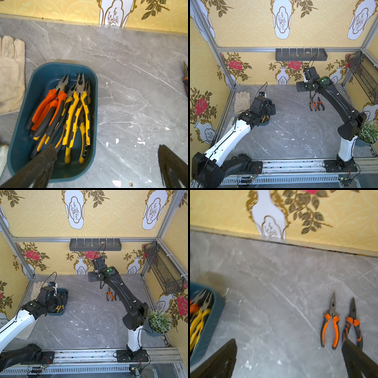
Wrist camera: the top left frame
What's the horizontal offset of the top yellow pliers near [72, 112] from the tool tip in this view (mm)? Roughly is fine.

left: 83

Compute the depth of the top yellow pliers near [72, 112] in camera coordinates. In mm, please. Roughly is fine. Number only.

263

